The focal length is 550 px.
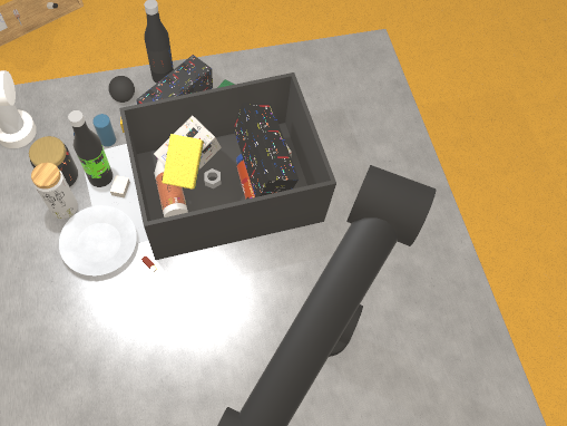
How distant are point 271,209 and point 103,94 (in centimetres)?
60.0

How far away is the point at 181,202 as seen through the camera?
1.22 metres

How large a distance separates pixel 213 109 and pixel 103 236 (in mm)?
389

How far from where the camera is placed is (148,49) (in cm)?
134.4

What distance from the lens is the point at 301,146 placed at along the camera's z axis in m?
1.31

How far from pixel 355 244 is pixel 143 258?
2.085 feet

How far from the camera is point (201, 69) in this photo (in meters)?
1.38

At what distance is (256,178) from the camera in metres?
1.18

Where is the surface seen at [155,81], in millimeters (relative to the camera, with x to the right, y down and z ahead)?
(-339, -346, 1442)

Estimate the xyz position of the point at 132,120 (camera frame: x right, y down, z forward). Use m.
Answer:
(-0.342, -0.208, 1.222)

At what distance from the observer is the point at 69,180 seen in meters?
1.25

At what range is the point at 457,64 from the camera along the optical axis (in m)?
2.60

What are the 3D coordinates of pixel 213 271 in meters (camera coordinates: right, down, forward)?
(-0.157, 0.130, 1.205)

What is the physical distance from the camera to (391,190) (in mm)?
710

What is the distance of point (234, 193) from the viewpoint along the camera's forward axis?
130.0 centimetres
